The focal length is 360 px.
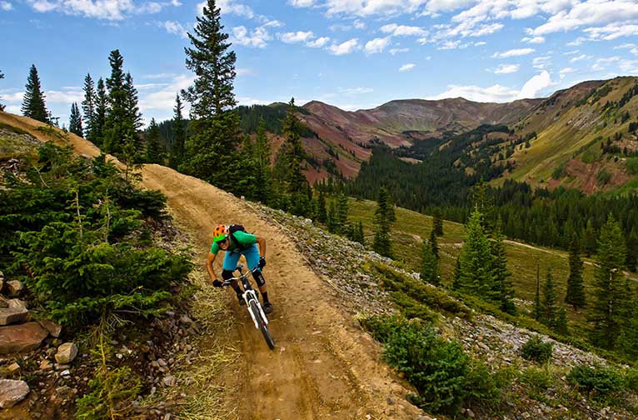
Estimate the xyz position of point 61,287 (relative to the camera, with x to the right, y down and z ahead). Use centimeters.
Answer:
(-478, 145, 669)

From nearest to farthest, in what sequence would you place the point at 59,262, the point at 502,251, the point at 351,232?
the point at 59,262
the point at 502,251
the point at 351,232

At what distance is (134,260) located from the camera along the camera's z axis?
25.7ft

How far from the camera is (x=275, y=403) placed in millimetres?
6680

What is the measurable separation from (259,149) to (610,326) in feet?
222

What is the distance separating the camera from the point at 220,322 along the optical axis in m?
9.45

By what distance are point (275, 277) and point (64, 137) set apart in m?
8.62

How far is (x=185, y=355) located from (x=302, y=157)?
157 ft

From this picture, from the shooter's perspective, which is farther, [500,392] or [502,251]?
[502,251]

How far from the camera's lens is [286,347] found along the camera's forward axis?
852 cm

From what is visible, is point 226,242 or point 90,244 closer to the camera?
point 90,244

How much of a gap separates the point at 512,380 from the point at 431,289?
8017 millimetres

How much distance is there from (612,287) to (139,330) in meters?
64.7

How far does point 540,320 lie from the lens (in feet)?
178

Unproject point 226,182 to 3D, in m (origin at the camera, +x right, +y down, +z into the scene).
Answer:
(-8.55, -2.57, 33.19)

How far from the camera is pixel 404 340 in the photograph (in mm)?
7797

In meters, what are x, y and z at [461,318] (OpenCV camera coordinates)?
(6.75, 5.14, 17.05)

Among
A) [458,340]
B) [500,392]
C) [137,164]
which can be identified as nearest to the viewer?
[500,392]

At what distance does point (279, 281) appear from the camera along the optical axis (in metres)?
12.5

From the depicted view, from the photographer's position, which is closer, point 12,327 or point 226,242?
point 12,327

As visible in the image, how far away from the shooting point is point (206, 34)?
34688 mm

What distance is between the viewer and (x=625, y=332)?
44750 millimetres

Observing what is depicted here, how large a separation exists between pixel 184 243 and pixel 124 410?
10.1 m
